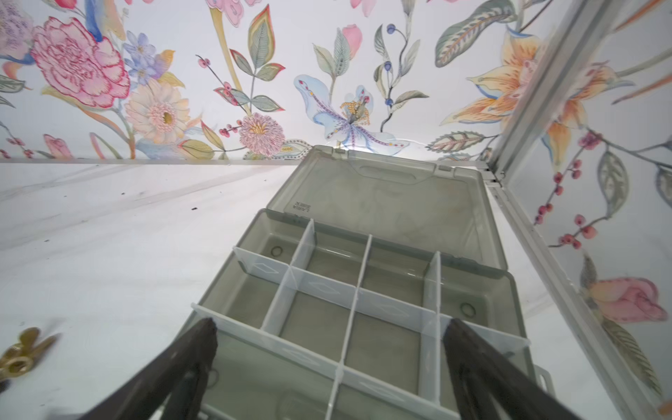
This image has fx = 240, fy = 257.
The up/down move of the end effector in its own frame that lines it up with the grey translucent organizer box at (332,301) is 13 centimeters down.
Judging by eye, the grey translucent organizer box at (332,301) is 27 centimeters from the camera.
